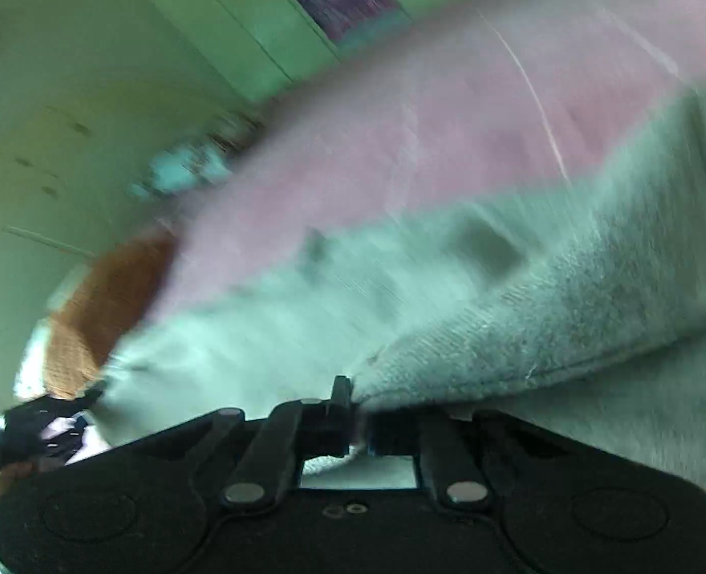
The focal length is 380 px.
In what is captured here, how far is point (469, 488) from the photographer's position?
5.7cm

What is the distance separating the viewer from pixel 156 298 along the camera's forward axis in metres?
0.600

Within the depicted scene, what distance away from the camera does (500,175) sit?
0.776 feet

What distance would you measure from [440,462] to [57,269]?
1301mm

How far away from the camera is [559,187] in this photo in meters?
0.194

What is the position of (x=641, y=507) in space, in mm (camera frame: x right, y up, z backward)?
(49, -37, -42)

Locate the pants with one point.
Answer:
[544,306]

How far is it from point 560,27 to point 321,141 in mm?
372

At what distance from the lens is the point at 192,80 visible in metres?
1.622

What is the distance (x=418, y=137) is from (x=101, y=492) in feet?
1.207

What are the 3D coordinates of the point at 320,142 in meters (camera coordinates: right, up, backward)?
(-0.048, 0.212, -0.528)

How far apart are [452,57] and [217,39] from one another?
181.4 centimetres

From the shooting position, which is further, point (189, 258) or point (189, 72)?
point (189, 72)

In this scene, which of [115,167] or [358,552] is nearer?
[358,552]

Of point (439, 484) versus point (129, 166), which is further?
point (129, 166)

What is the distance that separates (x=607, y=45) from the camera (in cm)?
25.9

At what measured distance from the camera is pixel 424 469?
65 mm

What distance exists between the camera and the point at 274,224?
439mm
